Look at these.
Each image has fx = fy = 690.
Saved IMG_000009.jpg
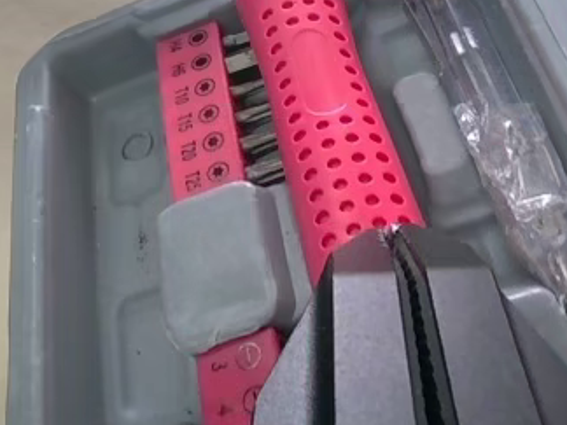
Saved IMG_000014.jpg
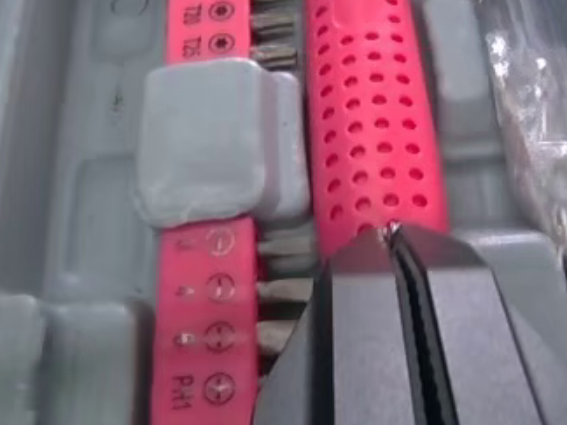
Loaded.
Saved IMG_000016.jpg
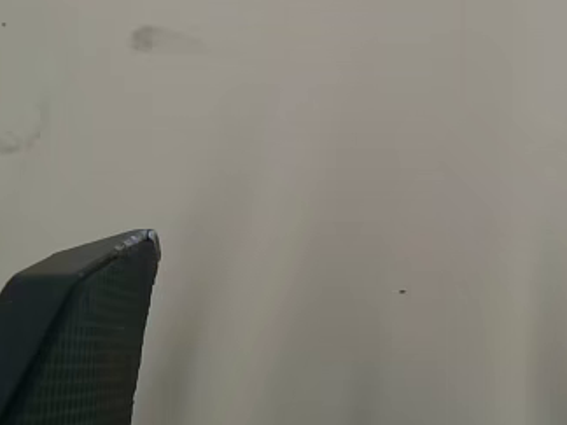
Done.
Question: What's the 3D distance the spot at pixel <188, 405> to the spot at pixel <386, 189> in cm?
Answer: About 6.4 cm apart.

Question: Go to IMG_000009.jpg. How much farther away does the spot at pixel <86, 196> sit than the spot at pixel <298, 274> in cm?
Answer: About 3.3 cm.

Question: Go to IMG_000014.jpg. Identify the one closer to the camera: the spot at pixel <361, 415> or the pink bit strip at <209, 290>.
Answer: The spot at pixel <361, 415> is closer.

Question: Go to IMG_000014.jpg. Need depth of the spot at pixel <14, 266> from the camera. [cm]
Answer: Estimated at 12.0 cm.

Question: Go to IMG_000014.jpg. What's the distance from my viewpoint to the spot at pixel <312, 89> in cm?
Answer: Roughly 12.2 cm from the viewpoint.

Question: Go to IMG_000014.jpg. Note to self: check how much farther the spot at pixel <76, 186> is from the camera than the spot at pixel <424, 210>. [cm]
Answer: Around 2.6 cm deeper.

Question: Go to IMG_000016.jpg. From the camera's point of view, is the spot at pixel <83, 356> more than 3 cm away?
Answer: Yes.

